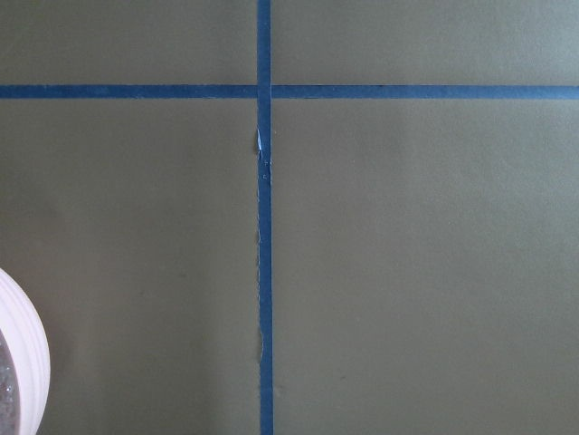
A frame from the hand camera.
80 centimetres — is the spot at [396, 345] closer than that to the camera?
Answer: Yes
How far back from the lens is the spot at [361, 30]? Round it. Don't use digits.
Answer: Thirty-two centimetres
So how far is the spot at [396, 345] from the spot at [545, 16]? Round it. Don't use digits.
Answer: Twenty-eight centimetres
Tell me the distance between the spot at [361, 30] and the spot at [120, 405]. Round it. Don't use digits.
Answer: Thirty-four centimetres
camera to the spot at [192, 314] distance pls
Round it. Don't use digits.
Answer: Thirty-two centimetres
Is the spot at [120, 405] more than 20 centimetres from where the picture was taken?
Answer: Yes
